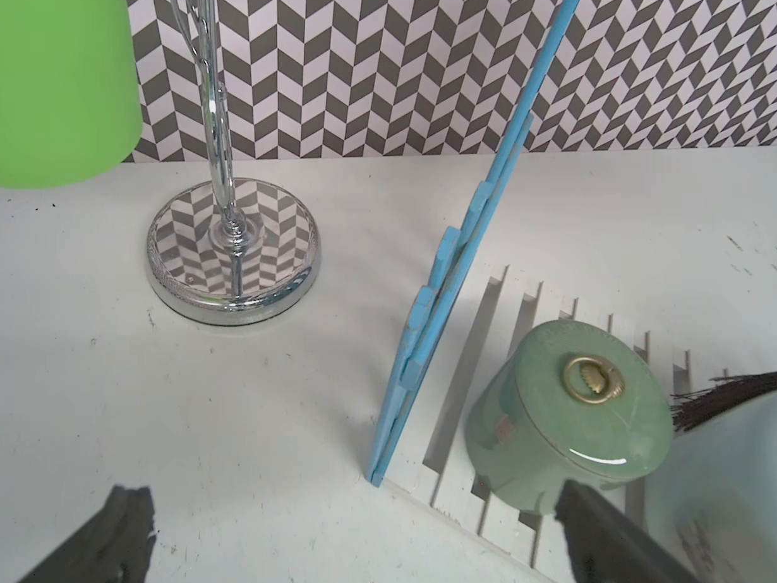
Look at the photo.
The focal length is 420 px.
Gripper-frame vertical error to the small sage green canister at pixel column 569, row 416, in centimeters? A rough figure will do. The gripper's vertical error to the small sage green canister at pixel column 569, row 416, expressed in its own frame, is 8 centimeters down.
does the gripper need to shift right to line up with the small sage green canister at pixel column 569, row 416 yes
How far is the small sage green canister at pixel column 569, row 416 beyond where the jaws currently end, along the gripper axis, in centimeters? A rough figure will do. Ignoring sideways offset, the small sage green canister at pixel column 569, row 416 is ahead of the fingertips along the tool axis by 10 centimeters.
